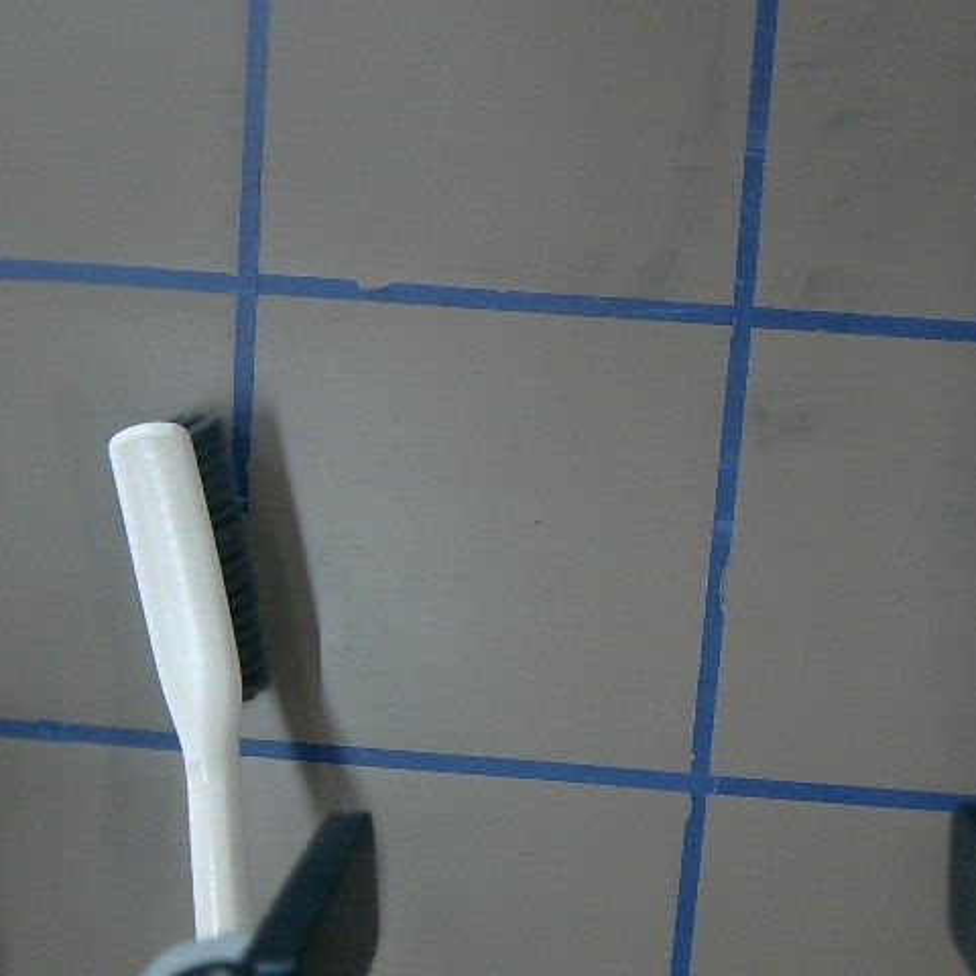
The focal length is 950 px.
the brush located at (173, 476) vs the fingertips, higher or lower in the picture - higher
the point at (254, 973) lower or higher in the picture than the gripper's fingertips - lower
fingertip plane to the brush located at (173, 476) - 26 cm
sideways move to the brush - left by 20 cm
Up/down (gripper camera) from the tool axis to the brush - up
